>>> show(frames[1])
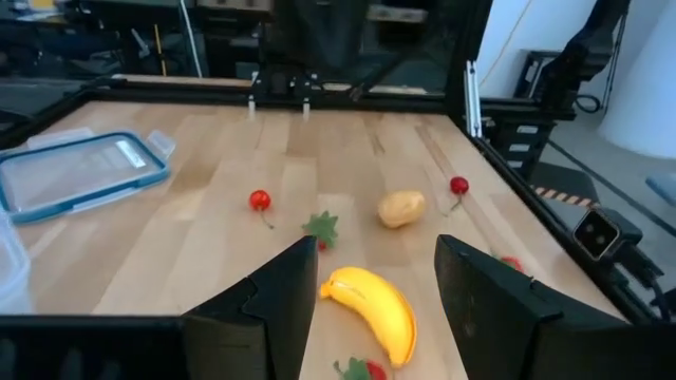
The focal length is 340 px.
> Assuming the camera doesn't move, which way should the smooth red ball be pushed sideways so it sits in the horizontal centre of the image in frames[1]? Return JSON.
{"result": "left"}
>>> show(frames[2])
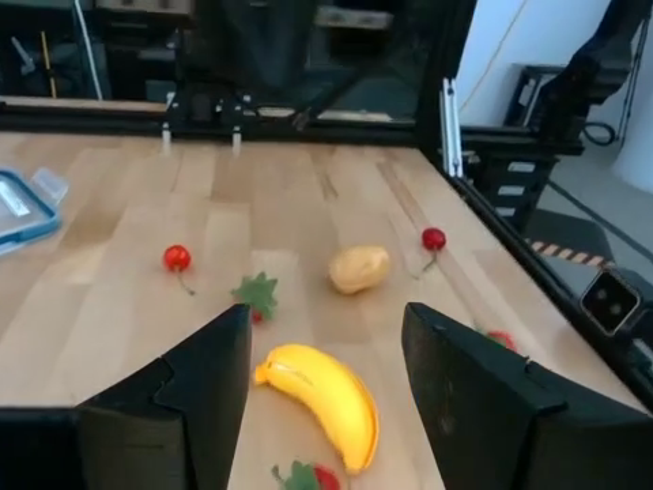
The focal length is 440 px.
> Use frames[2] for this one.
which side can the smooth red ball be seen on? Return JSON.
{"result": "right"}
